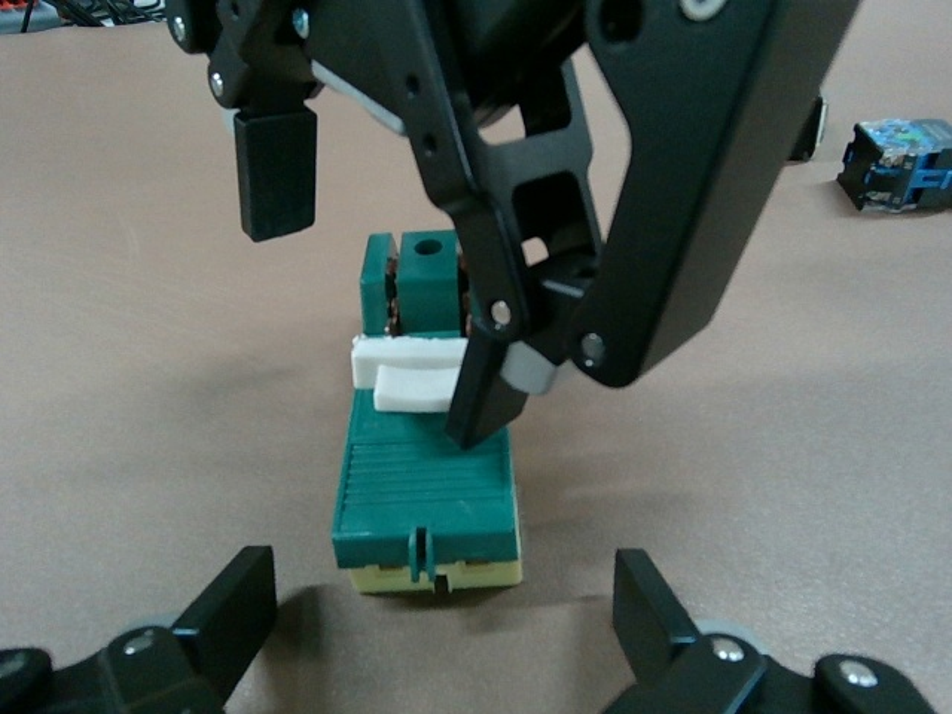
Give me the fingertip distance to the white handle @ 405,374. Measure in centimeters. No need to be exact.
Approx. 6 centimeters
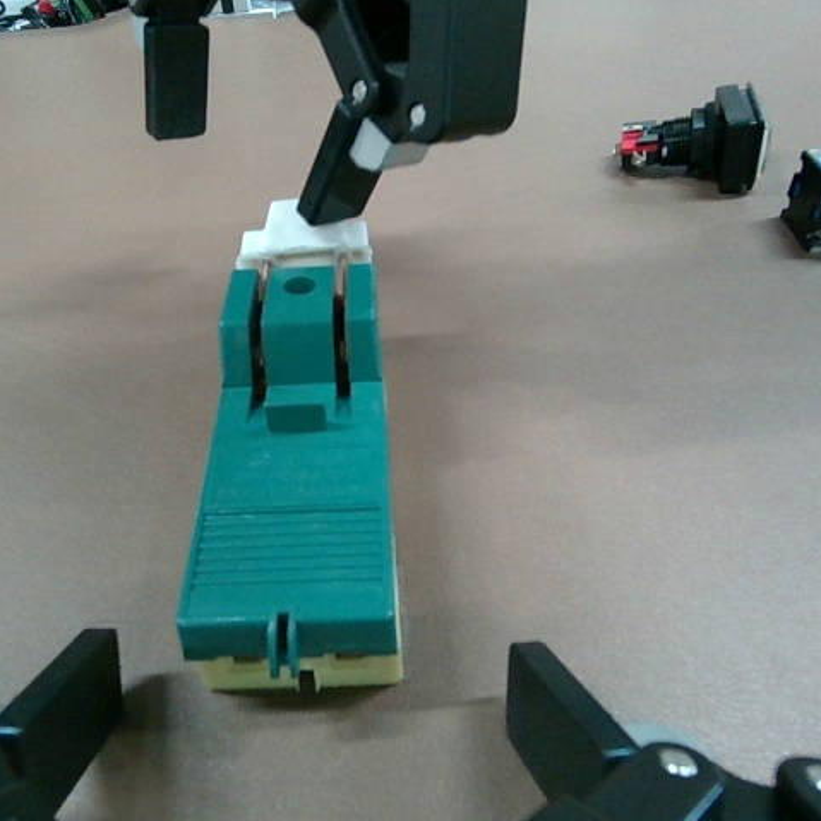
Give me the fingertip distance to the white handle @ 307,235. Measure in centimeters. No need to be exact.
Approx. 12 centimeters
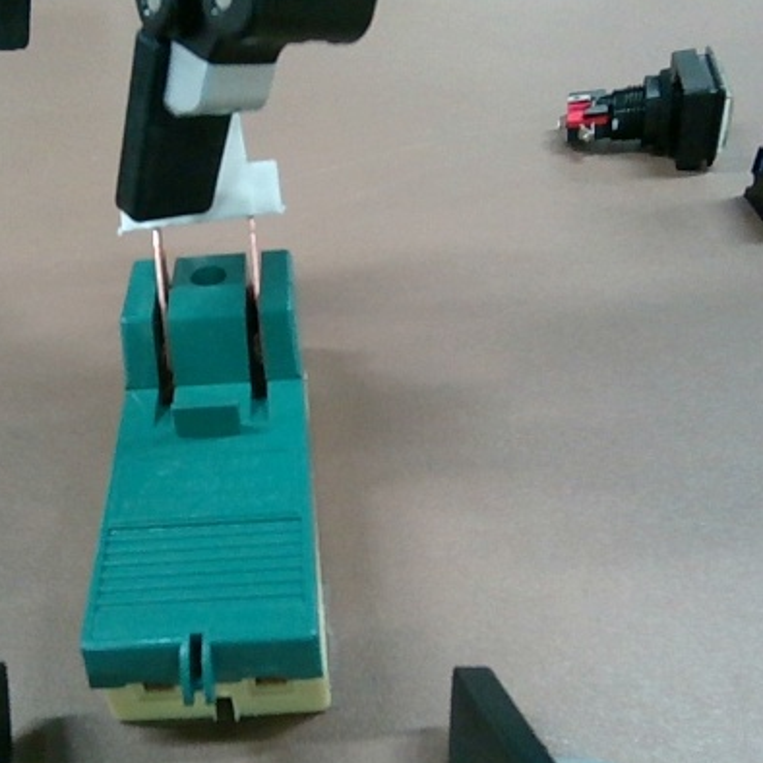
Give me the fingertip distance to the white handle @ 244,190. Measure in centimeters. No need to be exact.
Approx. 12 centimeters
